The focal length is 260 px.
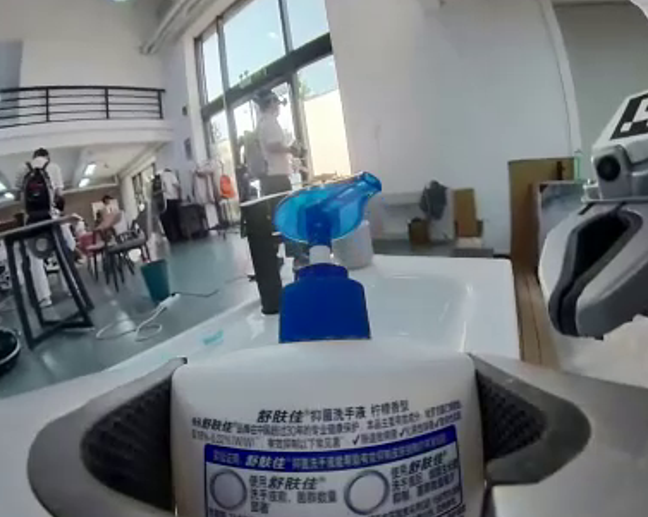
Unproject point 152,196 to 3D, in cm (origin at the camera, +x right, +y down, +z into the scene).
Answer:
(-357.7, -123.0, 469.4)

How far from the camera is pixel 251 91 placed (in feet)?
13.075

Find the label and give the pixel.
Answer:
[327,488]

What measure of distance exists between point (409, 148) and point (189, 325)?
2.609 meters

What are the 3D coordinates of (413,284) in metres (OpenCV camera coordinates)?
(0.158, 0.047, 0.445)

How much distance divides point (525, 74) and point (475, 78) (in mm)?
489

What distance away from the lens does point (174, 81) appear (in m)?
4.629

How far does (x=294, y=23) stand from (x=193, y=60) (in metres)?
2.844

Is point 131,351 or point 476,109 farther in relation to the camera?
point 476,109

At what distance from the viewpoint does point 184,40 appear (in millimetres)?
4125

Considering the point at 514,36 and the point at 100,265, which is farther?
the point at 100,265

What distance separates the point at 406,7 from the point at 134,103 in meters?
5.900

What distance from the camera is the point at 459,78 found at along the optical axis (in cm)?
203.8

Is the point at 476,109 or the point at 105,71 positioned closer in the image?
the point at 476,109

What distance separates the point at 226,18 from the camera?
3.818 m

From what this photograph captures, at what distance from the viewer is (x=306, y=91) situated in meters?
3.429

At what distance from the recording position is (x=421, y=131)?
2.429 m

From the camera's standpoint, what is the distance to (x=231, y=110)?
14.373 ft
